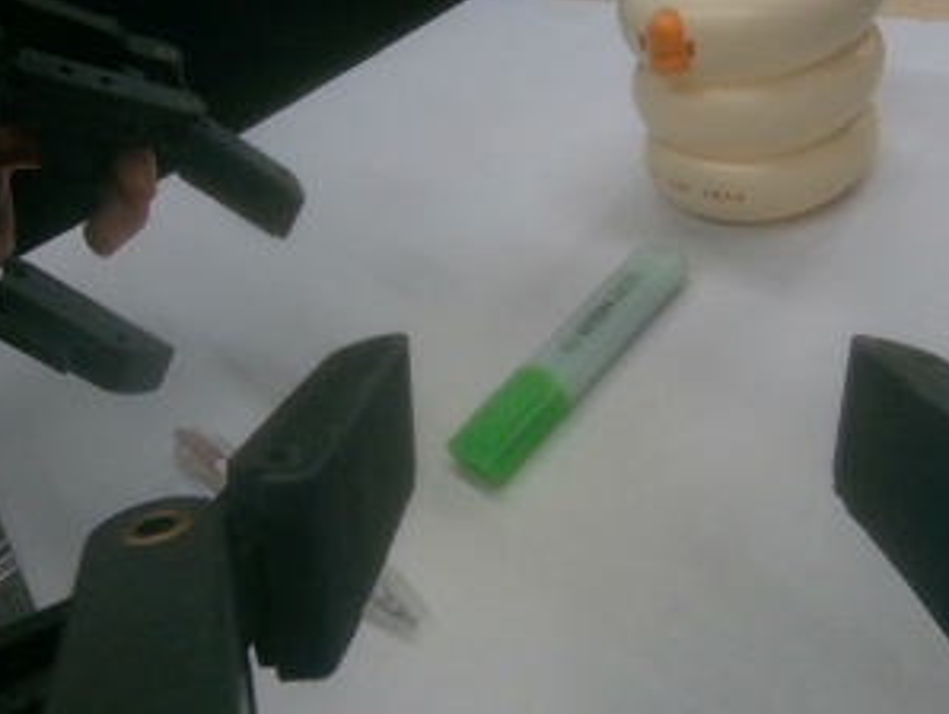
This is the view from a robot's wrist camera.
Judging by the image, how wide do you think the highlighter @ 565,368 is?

I'd estimate 0.023 m.

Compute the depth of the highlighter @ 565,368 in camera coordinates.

It's roughly 0.244 m from the lens.

